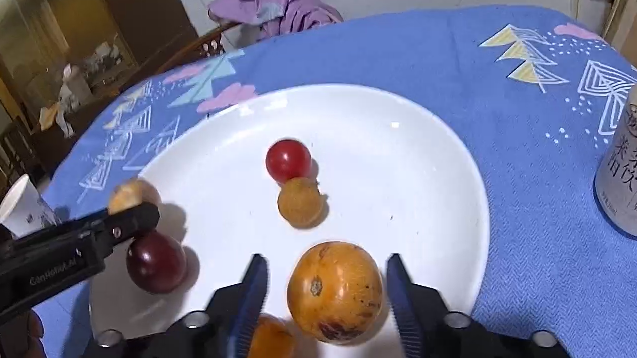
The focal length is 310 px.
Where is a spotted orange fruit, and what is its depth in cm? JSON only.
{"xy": [334, 293], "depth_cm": 11.0}
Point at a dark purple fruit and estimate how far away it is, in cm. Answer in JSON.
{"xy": [156, 262], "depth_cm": 15.4}
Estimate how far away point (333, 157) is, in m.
0.222
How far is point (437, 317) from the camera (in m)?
0.076
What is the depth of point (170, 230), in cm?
21.6
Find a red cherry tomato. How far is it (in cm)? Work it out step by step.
Pixel: (287, 159)
Edges: (266, 168), (310, 153)
Span in the image = √((310 − 266)² + (168 − 153)²) = 46 px
Physical span ≈ 3.1 cm
Distance = focal length × physical span ÷ span in the image = 310 × 3.1 ÷ 46 = 20.9 cm
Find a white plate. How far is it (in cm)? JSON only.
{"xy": [377, 123], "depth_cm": 21.5}
